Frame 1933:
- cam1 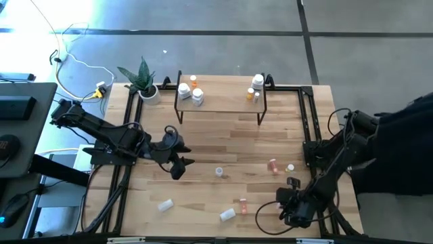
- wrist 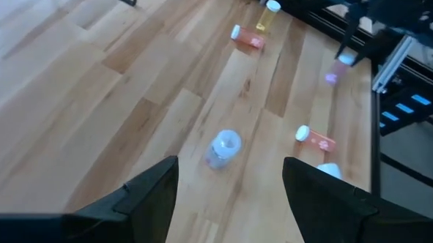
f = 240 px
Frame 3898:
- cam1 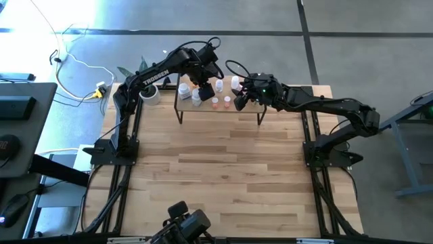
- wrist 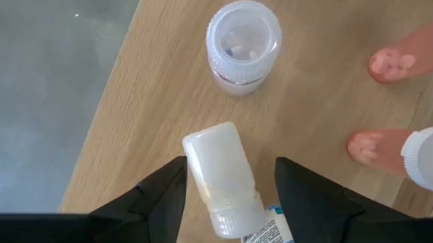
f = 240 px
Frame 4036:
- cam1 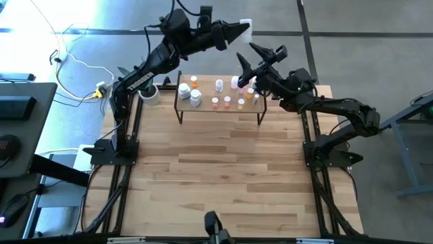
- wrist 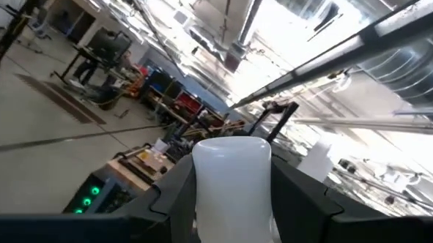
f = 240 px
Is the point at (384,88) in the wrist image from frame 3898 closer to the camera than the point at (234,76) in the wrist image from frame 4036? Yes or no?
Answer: Yes
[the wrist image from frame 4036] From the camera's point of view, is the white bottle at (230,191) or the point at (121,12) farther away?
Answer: point at (121,12)
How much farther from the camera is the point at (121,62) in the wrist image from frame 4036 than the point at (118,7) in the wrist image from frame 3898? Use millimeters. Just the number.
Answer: 4184
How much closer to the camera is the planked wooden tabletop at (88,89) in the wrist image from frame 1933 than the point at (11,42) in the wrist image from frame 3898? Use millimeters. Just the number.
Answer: 890
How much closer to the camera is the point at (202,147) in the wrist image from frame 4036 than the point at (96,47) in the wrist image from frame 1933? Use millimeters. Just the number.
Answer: 279
